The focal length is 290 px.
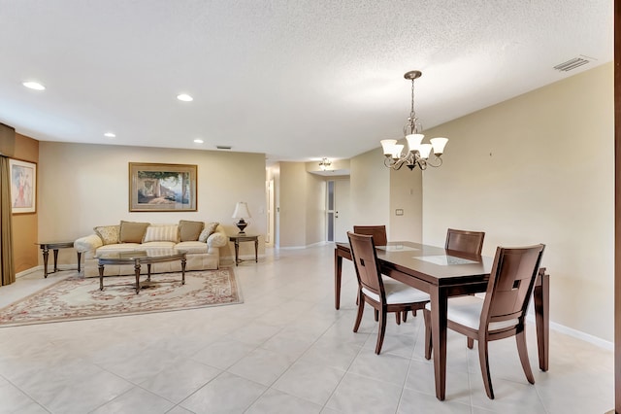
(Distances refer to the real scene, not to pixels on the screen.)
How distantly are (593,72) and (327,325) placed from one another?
317 centimetres

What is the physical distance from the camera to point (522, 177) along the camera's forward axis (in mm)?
3000

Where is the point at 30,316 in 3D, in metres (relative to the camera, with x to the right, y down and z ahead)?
(-2.85, 1.11, 2.99)

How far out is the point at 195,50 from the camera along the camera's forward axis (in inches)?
84.2

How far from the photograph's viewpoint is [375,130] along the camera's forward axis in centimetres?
446

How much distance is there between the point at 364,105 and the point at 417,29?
56.6 inches

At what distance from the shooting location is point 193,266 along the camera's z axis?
16.5ft

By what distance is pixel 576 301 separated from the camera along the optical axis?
8.43ft

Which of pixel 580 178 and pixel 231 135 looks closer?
pixel 580 178

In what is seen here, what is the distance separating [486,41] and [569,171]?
58.8 inches

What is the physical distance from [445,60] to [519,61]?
603 mm

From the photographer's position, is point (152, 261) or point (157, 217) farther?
point (157, 217)

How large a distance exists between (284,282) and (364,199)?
2.85 m

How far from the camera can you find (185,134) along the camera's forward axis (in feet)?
15.3

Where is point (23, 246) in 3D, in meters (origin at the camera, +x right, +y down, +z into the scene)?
(-4.66, 0.64, 4.77)

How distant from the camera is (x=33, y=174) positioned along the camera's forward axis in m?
4.98

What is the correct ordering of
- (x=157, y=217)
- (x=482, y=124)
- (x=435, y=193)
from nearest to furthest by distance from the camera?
1. (x=482, y=124)
2. (x=435, y=193)
3. (x=157, y=217)

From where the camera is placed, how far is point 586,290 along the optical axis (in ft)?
8.21

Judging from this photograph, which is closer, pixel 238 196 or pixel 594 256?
pixel 594 256

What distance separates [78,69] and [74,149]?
3.68 m

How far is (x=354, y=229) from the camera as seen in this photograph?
3.51 metres

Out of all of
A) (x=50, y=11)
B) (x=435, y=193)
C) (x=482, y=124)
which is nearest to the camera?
(x=50, y=11)

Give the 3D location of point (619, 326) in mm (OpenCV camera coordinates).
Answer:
(733, 282, 696)
